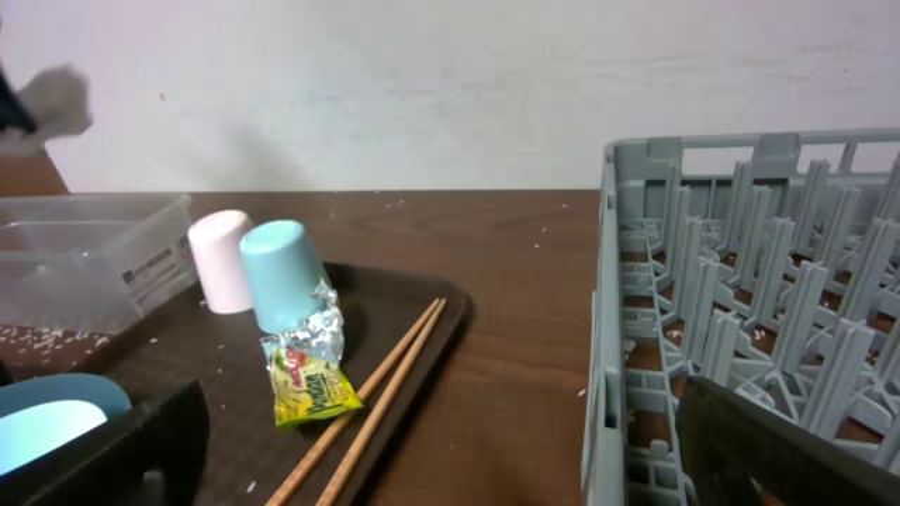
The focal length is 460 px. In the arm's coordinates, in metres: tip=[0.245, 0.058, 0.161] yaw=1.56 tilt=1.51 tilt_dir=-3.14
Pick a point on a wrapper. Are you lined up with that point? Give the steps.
Wrapper: pixel (312, 371)
Where the gripper would land if it went straight down: below the picture
Offset right in the picture ≈ -0.117 m
Offset up in the picture ≈ 0.172 m
Picture right, in the arm's axes = (cos(yaw), sin(yaw)) = (cos(1.56), sin(1.56)) = (0.011, 1.000)
Picture up, in the arm's axes = (-sin(yaw), cos(yaw)) = (-1.000, 0.011)
Move = offset right × picture right + offset up × picture up = -0.117 × (0.011, 1.000) + 0.172 × (-1.000, 0.011) = (-0.173, -0.115) m
Target = tip + move = (0.245, 0.058) + (-0.173, -0.115) = (0.072, -0.057) m
Distance to move = √((-0.173)² + (-0.115)²) = 0.208 m
Lined up (within 0.02 m)? 0.208 ≥ 0.02, so no
